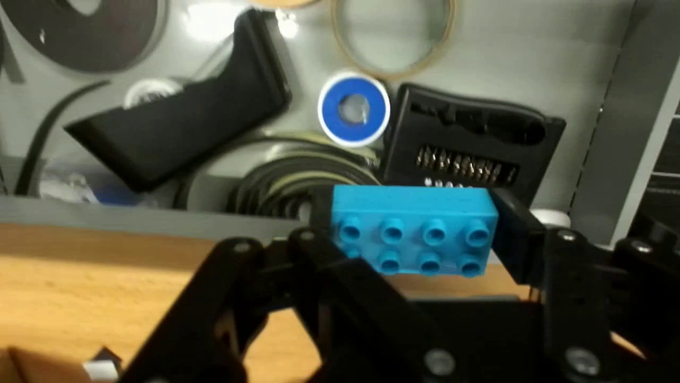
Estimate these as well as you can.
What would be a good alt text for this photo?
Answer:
A robotic gripper holds a blue toy brick above a drawer of tools and supplies.
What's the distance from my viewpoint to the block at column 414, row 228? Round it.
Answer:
15 cm.
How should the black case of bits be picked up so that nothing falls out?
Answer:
keep it level and facing up
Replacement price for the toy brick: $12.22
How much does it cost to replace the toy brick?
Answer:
$12.22
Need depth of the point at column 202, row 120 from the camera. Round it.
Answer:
33 cm.
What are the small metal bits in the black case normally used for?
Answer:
driving screws
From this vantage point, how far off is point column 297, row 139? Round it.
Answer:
36 cm.
